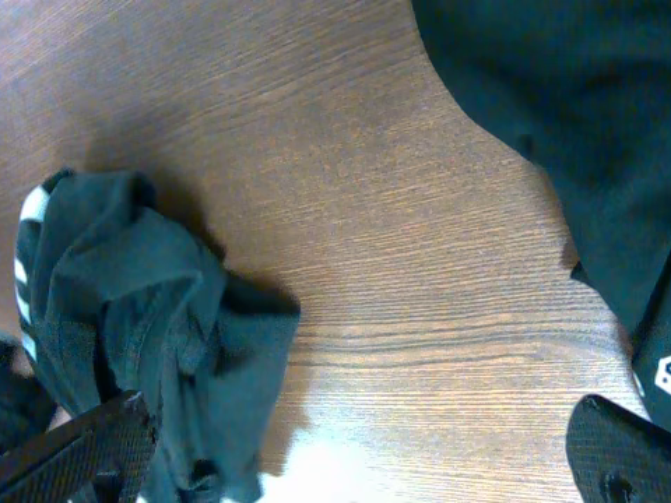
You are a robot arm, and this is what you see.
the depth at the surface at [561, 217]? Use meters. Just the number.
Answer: 0.219
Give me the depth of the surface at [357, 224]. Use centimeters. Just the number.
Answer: 27.3
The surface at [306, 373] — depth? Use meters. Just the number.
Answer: 0.312
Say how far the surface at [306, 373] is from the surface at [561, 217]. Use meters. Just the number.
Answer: 0.190
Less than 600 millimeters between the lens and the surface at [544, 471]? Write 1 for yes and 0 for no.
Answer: 1
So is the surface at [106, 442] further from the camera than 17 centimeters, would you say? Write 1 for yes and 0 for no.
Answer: 0
